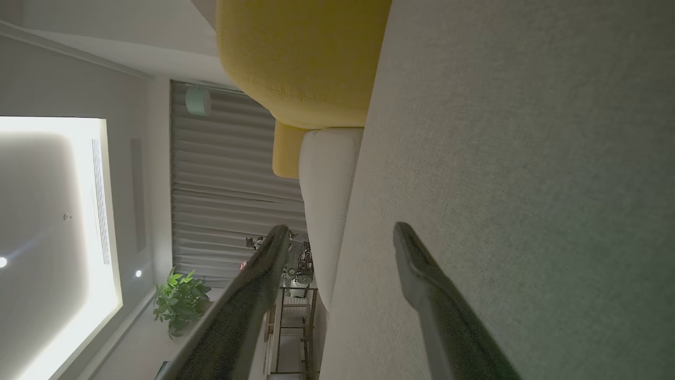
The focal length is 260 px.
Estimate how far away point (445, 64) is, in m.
0.20
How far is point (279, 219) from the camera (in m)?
3.96
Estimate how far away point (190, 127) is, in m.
3.48
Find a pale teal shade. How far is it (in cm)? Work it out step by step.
Location: (198, 96)
Edges: (198, 86), (198, 115)
Size in the image = 115 - 86 = 29 px
Actual size ≈ 31.0 cm
Depth = focal length * actual size / size in the image = 260 * 31.0 / 29 = 277.9 cm
